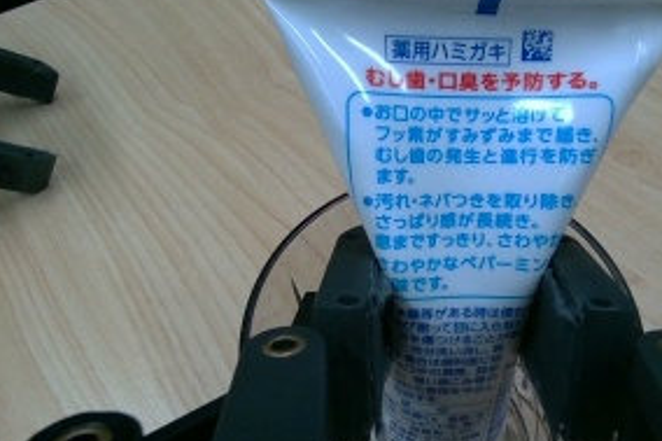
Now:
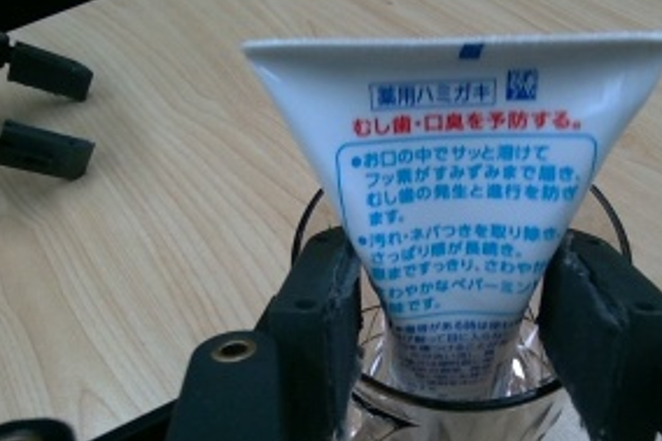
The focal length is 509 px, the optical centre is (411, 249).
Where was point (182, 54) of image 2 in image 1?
[159, 52]
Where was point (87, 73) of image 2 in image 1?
[52, 74]
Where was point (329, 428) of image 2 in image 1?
on the gripper
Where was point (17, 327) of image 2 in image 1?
out of view
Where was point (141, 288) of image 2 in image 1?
[102, 319]
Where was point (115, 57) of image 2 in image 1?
[86, 54]
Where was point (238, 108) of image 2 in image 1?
[216, 114]
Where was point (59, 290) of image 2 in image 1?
[13, 320]
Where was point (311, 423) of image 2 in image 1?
on the gripper
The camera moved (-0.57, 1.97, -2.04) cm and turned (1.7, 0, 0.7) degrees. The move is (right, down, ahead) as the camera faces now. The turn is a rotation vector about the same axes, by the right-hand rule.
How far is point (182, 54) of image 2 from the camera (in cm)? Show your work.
Same point in image 1: (159, 52)
Lens distortion: small
With the camera's turn undone = (159, 52) rotated by (-1.7, 0, -0.7) degrees = (159, 72)
Disparity in x = 159 - 182 = -23 px
Pixels from centre = 159 - 411 = -252 px
Depth = (focal length * move right - pixels from centre * move ahead) / disparity = (509 * (-0.57) - (-252) * (-2.04)) / (-23) = (-290.13 - 514.08) / (-23) = -804.21 / (-23) = 35.0 cm
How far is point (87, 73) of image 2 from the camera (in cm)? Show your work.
Same point in image 1: (52, 74)
Lens distortion: small
With the camera's turn undone = (52, 74) rotated by (-1.7, 0, -0.7) degrees = (53, 95)
Disparity in x = 53 - 87 = -34 px
Pixels from centre = 53 - 411 = -358 px
Depth = (focal length * move right - pixels from centre * move ahead) / disparity = (509 * (-0.57) - (-358) * (-2.04)) / (-34) = (-290.13 - 730.32) / (-34) = -1020.45 / (-34) = 30.0 cm
